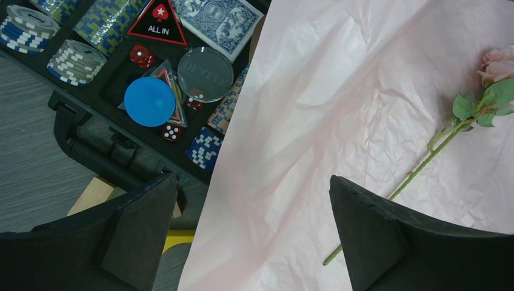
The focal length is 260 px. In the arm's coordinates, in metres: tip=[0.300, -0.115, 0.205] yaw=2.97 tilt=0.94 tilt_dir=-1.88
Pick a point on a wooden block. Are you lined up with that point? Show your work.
Wooden block: pixel (99, 191)
Where the gripper would land if lowered straight down: (237, 172)
Gap right in the picture ~ -0.140 m
Gap up in the picture ~ -0.023 m
Picture right, in the arm's axes = (cos(yaw), sin(yaw)) = (cos(2.97), sin(2.97)) = (-0.985, 0.171)
Picture up, in the arm's axes = (-sin(yaw), cos(yaw)) = (-0.171, -0.985)
Move = gap right * picture right + gap up * picture up = -0.140 * (-0.985, 0.171) + (-0.023) * (-0.171, -0.985) = (0.142, -0.001) m
Target = tip + move = (0.300, -0.115) + (0.142, -0.001) = (0.442, -0.116) m
Distance to move = sqrt(0.142**2 + (-0.001)**2) = 0.142 m
Lined up (within 0.02 m)? 0.142 >= 0.02, so no
